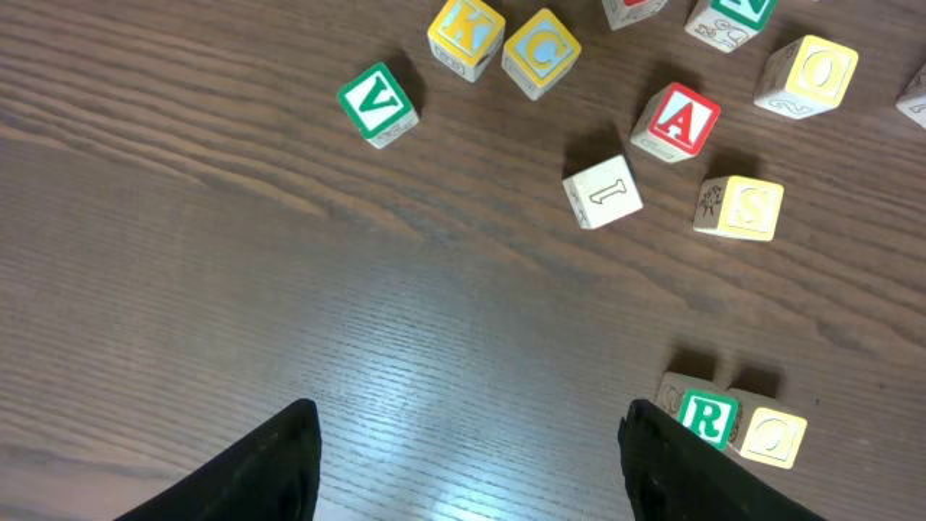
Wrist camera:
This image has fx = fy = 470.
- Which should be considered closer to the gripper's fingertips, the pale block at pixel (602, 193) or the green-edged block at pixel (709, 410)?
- the pale block
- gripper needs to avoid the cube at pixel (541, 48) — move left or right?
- left
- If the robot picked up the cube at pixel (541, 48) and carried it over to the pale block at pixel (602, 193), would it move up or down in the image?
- down
